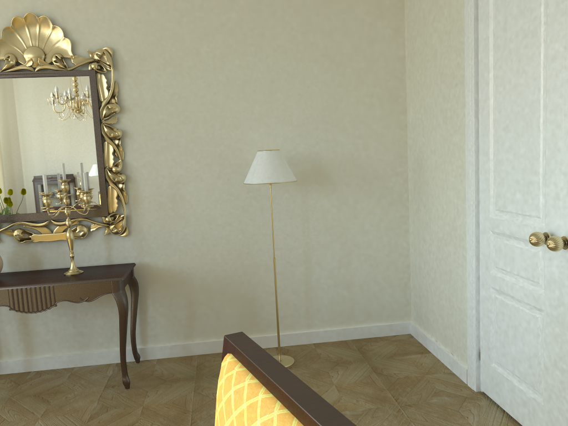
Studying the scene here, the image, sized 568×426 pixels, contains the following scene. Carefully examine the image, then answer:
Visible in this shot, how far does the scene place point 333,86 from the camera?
378cm

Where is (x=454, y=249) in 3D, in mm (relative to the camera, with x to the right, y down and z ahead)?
(1117, 239, 3232)

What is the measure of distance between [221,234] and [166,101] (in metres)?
1.07

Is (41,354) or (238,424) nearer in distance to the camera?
(238,424)

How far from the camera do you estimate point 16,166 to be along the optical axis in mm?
3486

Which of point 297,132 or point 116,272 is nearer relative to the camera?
point 116,272

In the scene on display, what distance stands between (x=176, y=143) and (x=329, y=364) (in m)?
1.96

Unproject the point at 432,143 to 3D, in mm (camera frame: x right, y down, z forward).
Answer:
(1042, -489, 3454)

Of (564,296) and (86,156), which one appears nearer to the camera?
(564,296)

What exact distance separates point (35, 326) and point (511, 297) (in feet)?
10.7

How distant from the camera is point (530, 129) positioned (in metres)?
2.39

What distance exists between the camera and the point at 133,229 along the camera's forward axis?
3689 millimetres

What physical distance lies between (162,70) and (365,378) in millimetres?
2602

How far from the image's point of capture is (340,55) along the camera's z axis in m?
3.76

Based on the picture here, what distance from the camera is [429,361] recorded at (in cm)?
350

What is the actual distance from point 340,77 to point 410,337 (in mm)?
2135

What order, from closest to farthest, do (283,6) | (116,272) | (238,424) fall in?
(238,424), (116,272), (283,6)

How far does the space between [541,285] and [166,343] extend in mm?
2669

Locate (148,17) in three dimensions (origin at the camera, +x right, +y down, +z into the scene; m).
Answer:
(-0.97, -1.41, 3.55)

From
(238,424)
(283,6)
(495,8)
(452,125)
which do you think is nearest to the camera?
(238,424)

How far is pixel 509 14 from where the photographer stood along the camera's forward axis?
2497 millimetres

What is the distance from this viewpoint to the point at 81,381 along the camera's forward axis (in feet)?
11.3

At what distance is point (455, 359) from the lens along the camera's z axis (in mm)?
3285
